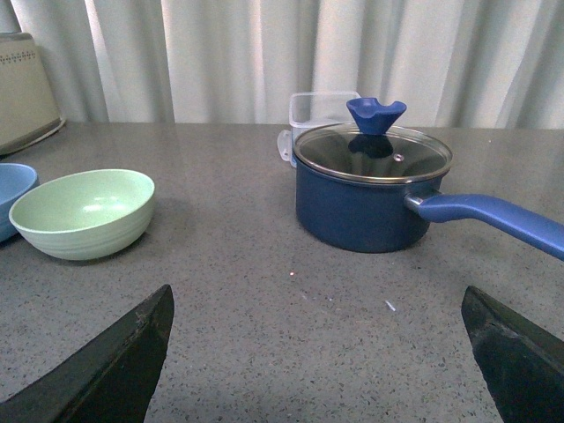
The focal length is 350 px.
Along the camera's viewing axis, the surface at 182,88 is 74 centimetres out.
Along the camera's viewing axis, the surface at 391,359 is 26 centimetres out.
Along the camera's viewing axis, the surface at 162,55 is 74 centimetres out.
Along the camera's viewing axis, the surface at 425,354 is 26 centimetres out.
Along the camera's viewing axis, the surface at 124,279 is 34 centimetres out.
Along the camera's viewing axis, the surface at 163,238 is 40 centimetres out.
